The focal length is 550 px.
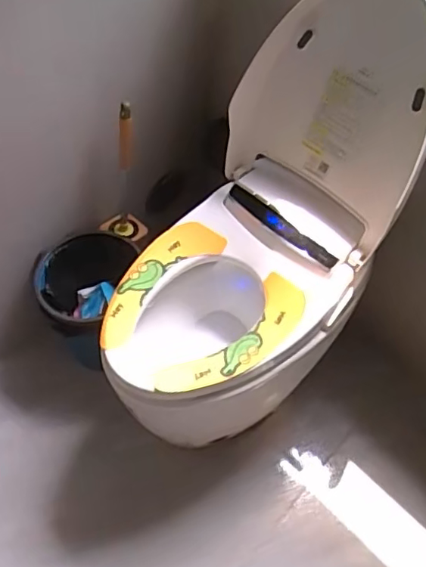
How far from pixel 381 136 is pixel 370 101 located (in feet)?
0.22

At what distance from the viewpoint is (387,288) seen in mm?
1371

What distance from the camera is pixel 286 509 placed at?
1311 millimetres

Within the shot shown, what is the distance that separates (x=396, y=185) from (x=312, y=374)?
0.61 meters

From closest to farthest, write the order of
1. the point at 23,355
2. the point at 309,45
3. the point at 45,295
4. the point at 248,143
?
the point at 309,45 → the point at 248,143 → the point at 45,295 → the point at 23,355

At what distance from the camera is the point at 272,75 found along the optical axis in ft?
3.50

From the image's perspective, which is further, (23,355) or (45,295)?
(23,355)

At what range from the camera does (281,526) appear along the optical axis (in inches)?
50.97

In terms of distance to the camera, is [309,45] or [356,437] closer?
[309,45]

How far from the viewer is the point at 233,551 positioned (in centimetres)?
126.6

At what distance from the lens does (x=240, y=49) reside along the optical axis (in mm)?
1408

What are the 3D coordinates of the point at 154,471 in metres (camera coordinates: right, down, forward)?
(-0.135, 0.436, 1.364)

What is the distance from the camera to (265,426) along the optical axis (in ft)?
4.57

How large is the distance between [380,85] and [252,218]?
372 mm

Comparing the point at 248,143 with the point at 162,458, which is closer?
the point at 248,143

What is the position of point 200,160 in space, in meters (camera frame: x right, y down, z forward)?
(-0.037, -0.356, 1.572)

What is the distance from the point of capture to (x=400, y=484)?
1.38 meters

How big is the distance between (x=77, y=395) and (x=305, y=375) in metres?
0.57

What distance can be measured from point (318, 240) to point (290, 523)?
0.65 m

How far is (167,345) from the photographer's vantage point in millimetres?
1268

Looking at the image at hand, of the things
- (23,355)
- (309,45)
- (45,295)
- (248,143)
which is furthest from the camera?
(23,355)

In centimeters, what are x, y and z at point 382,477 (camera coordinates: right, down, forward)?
(40.8, 46.1, 137.4)

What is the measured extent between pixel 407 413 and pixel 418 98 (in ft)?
2.72
